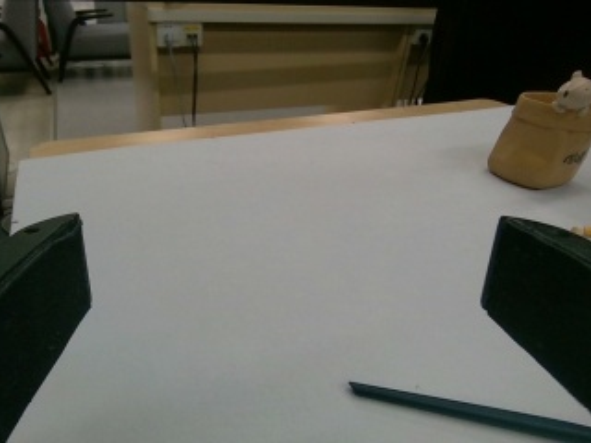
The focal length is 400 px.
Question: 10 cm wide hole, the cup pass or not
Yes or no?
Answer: Yes.

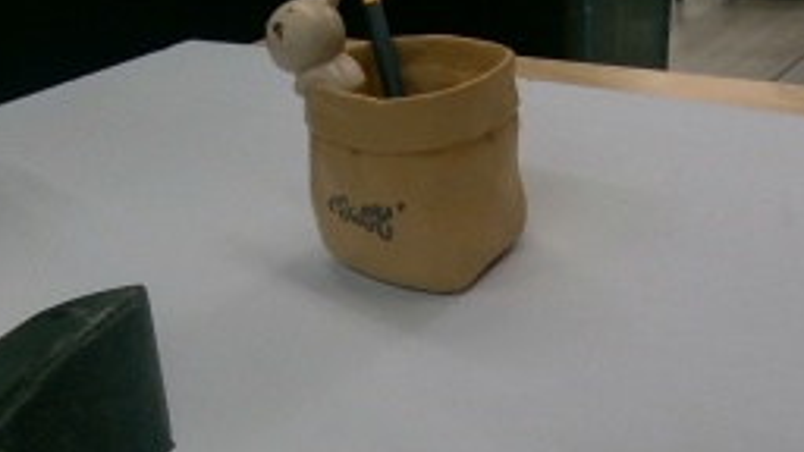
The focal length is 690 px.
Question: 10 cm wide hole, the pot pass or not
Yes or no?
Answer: Yes.

